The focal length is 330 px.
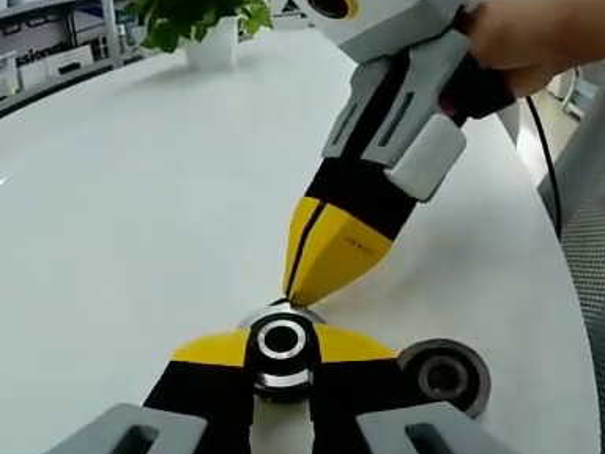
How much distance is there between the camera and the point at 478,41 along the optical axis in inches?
4.77

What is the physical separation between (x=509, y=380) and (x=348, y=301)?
0.304 ft

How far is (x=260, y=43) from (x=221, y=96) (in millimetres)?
786

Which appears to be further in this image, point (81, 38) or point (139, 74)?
point (81, 38)

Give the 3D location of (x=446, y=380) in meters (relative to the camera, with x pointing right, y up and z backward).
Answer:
(0.055, -0.061, -0.110)

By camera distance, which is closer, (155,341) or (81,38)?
(155,341)

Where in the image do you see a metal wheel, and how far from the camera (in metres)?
(282,342), 0.132 metres

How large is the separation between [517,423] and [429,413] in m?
0.086

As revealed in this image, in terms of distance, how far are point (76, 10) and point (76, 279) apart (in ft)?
9.679

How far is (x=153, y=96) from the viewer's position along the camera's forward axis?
55.4cm

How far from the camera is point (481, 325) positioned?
14.7 centimetres

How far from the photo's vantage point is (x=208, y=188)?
26.8 centimetres

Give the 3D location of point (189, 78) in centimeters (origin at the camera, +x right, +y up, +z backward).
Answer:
(-25.7, 33.1, -66.8)

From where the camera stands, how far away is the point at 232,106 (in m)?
0.451

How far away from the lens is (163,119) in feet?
1.417

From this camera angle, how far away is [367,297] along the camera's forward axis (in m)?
0.171

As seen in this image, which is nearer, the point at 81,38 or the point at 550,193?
the point at 550,193

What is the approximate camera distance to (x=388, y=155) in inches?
4.88
